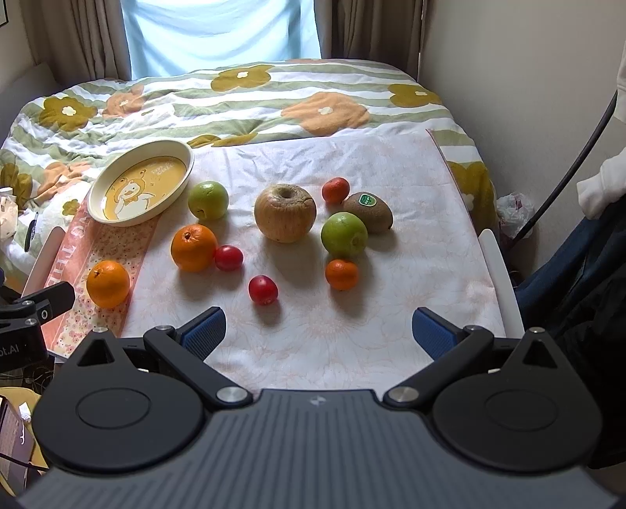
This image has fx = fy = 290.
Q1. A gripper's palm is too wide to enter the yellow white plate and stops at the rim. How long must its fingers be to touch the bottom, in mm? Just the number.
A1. 29

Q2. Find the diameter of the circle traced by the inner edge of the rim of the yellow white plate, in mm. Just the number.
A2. 191

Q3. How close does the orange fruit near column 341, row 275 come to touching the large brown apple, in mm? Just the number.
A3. 44

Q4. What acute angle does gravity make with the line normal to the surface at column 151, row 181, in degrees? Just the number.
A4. 0

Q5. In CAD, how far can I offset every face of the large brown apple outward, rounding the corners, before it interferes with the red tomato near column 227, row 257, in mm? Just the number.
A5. 34

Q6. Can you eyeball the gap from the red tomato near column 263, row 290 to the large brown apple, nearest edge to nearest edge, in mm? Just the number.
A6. 47

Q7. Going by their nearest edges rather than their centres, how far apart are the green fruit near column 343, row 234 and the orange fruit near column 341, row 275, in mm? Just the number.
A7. 12

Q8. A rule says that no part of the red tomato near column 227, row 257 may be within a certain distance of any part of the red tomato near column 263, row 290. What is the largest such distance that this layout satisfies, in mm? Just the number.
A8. 30

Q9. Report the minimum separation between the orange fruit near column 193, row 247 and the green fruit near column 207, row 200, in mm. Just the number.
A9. 37

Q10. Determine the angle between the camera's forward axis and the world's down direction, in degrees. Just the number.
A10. 34

